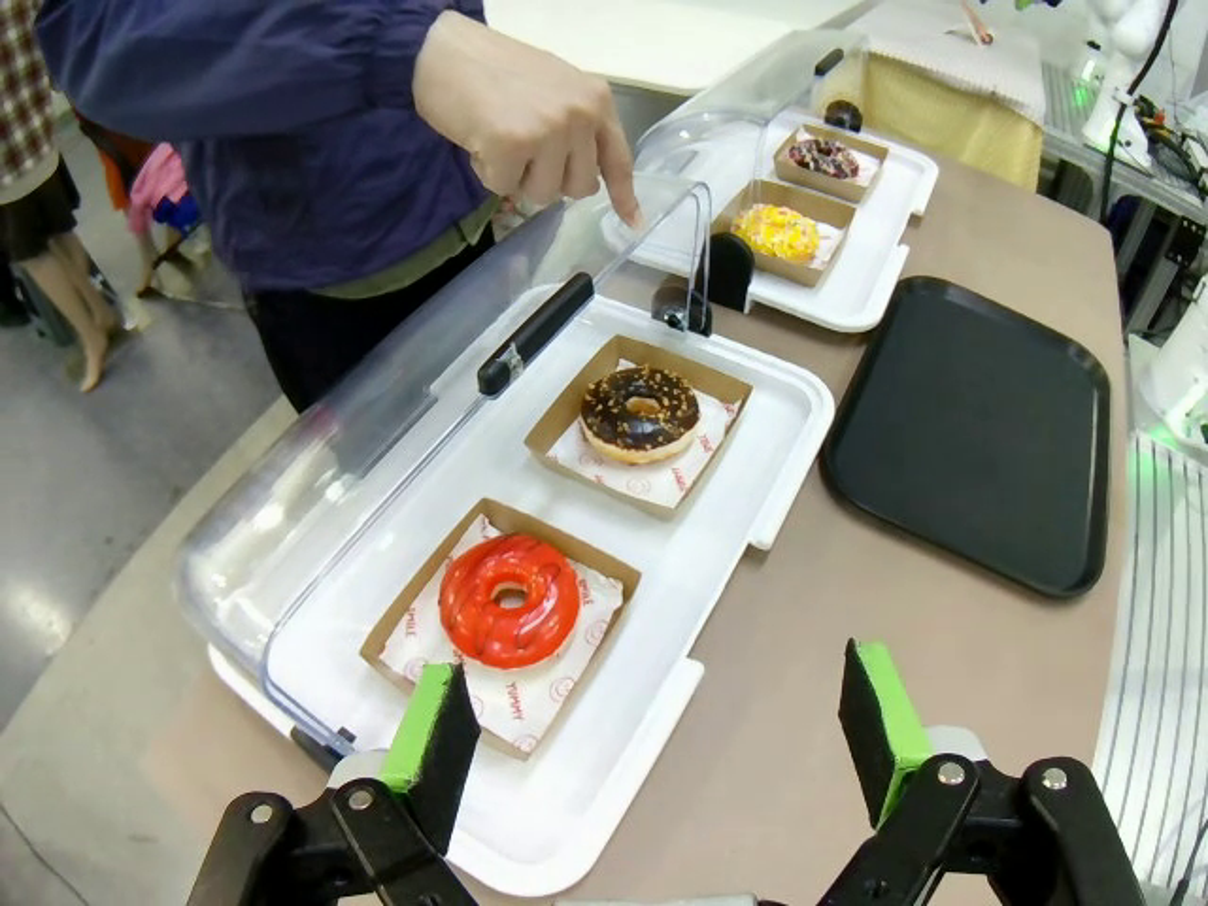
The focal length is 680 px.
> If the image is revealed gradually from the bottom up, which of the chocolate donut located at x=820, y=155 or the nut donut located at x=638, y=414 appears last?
the chocolate donut
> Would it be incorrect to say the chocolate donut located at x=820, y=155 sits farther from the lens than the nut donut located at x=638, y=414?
no
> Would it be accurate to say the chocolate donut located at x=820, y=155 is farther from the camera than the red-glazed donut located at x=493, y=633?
yes
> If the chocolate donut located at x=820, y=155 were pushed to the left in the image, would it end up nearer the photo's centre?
yes
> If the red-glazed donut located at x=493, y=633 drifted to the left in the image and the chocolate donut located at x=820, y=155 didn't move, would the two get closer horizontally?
no
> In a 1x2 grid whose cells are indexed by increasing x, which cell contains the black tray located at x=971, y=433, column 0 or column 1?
column 1
